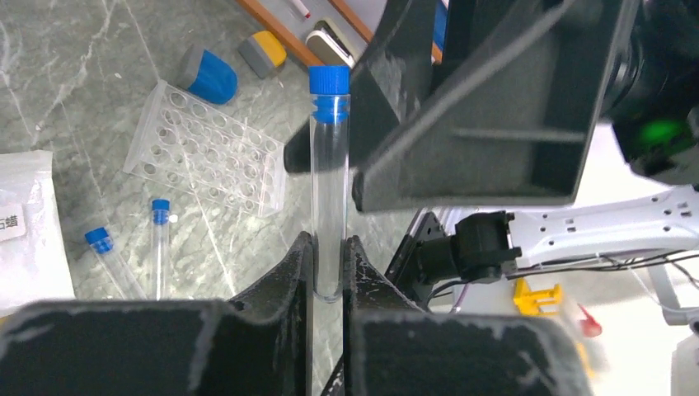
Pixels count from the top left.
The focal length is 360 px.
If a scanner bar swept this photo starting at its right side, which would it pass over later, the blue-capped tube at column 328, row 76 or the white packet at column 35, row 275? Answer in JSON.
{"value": "the white packet"}

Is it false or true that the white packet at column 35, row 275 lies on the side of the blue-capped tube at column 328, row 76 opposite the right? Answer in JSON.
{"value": "true"}

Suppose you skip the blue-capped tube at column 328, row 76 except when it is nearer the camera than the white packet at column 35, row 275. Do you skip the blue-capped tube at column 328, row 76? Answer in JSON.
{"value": "no"}

